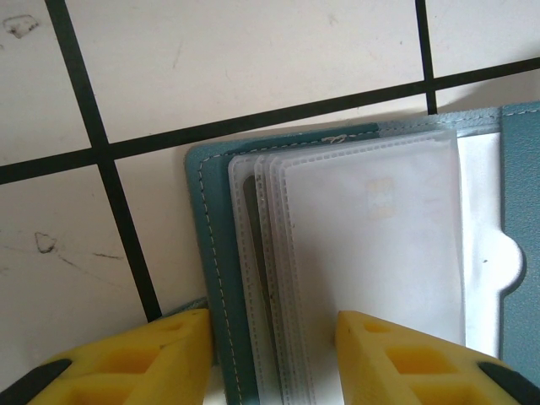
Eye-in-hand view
the pale card at [371, 245] forward separation from the gripper tips along the tool axis = 0.9 centimeters.
the pale card at [371, 245] lateral offset from jaws = Right: 2.7 centimeters.
gap fingertips the sleeves at [274, 278] = 1.6 centimeters.
tool-frame planar gripper move to the open card holder at [211, 253] = Left: 1.6 centimeters / up: 2.2 centimeters.
